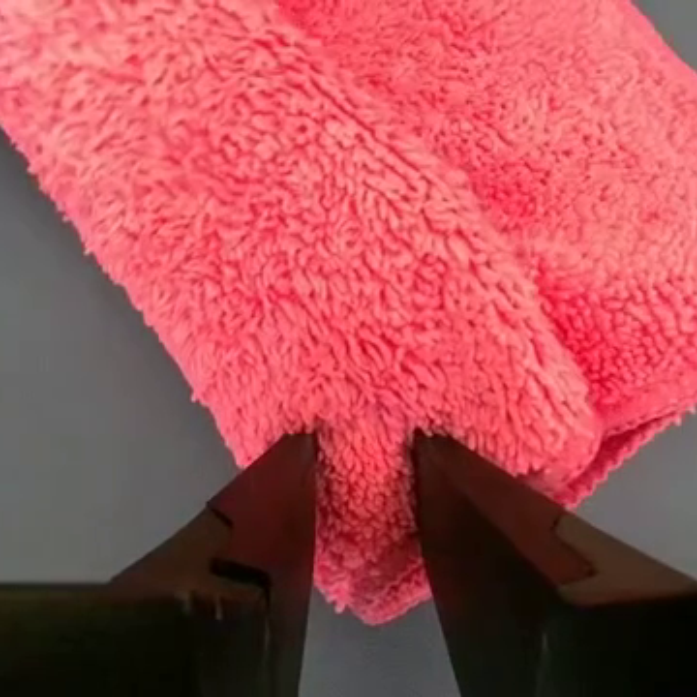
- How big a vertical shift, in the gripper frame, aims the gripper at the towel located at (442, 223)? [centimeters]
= up by 3.9
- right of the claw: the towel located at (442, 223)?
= yes
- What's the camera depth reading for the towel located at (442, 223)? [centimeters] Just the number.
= 10.4
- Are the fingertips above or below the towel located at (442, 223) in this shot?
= below
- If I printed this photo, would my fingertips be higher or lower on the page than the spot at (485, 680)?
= higher
